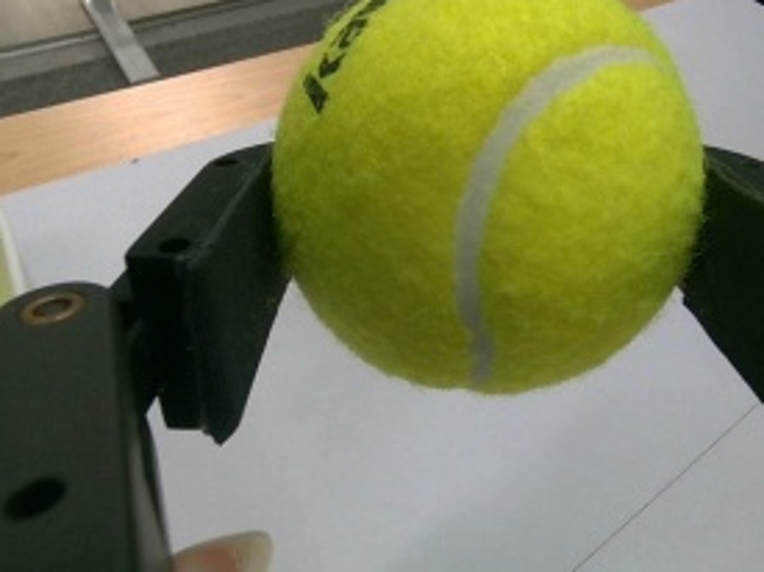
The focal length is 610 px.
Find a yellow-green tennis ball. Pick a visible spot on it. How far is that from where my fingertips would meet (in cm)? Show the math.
Where the fingertips would meet: at (468, 212), depth ~ 10.8 cm
Yellow-green tennis ball: at (487, 151), depth ~ 7.8 cm
Forward = object depth - fingertip depth = 7.8 - 10.8 = -3.0 cm
Right of the fingertips ~ 0.1 cm
Down from the fingertips ~ -0.7 cm
Distance = sqrt(forward**2 + right**2 + down**2) = sqrt((-3.0)**2 + 0.1**2 + (-0.7)**2) = 3.1 cm
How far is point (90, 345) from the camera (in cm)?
6.6
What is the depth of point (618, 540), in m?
0.236
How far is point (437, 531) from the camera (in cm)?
23.1
